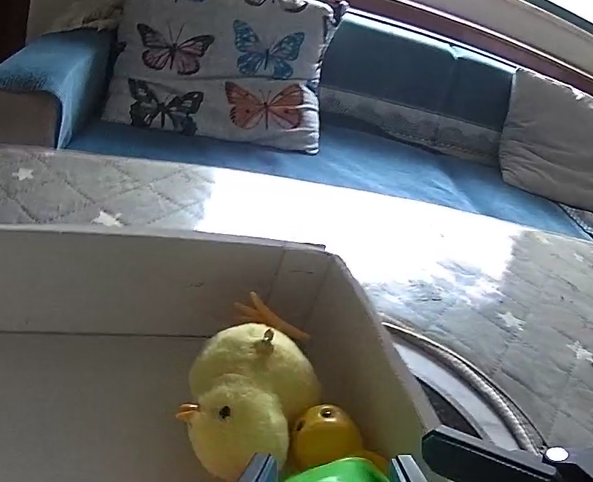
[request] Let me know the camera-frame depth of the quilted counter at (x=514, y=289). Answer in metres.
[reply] I'd say 0.48 m.
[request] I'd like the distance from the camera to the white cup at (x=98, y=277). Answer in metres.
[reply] I can't tell, because I don't see any white cup.
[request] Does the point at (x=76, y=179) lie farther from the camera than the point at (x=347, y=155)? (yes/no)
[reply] no
